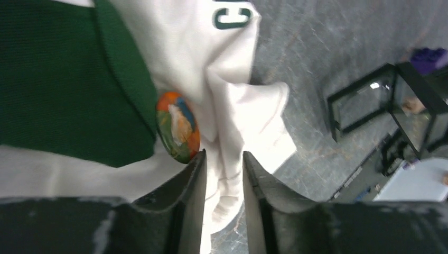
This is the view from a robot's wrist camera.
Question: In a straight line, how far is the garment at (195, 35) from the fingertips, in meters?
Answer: 0.076 m.

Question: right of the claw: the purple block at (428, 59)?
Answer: yes

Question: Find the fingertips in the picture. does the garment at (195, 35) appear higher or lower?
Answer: In the picture, the garment at (195, 35) appears higher than the fingertips.

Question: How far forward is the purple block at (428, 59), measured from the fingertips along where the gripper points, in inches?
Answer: The purple block at (428, 59): 7.3 in.

